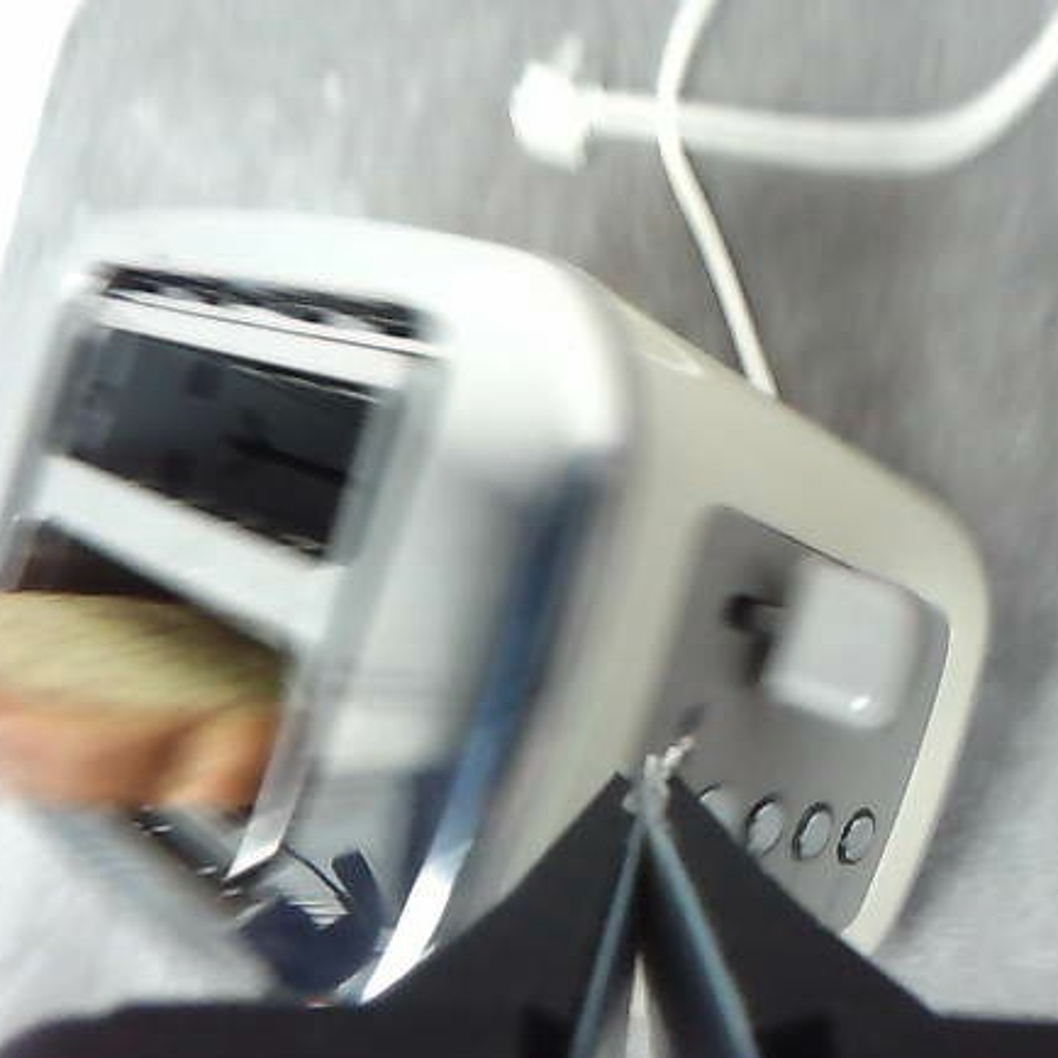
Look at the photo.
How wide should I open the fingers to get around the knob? 2.5 centimetres
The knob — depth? Looks like 19.4 centimetres.
